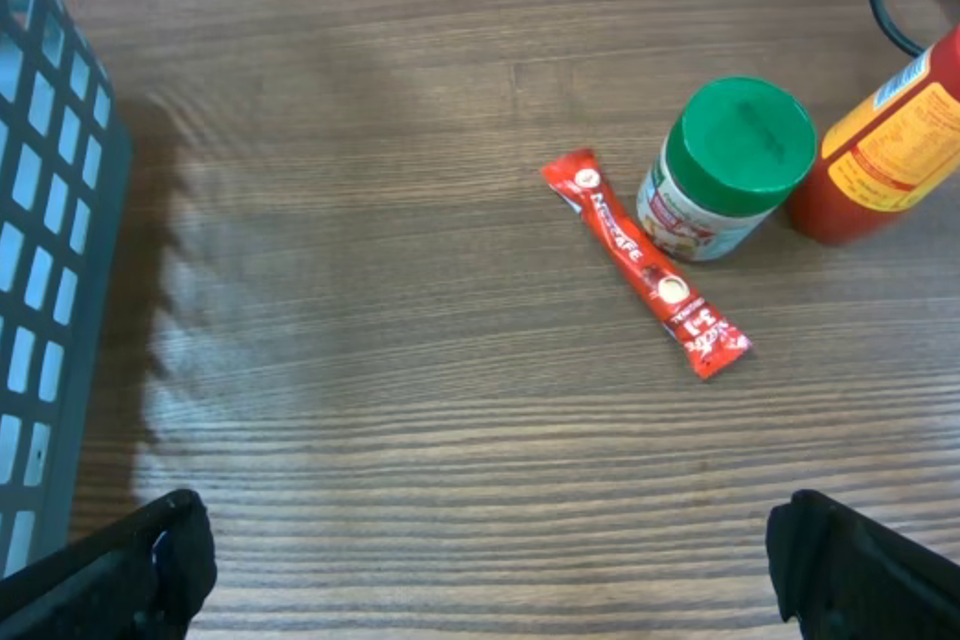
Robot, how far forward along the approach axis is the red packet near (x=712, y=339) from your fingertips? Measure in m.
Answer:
Approximately 0.214 metres.
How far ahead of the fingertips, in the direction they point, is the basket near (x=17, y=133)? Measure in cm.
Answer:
Something like 17.8 centimetres.
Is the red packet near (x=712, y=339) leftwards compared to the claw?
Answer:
no
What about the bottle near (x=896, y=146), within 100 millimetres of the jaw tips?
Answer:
no
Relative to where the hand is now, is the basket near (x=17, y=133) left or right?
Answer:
That's left.
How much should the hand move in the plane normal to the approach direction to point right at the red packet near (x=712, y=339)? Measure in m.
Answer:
Shift 0.116 metres to the right and 0.084 metres down.
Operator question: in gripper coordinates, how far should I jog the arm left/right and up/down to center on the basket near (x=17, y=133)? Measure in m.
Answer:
Aligning the claw with the basket near (x=17, y=133) in the gripper frame takes 0.197 metres to the left and 0.031 metres up.
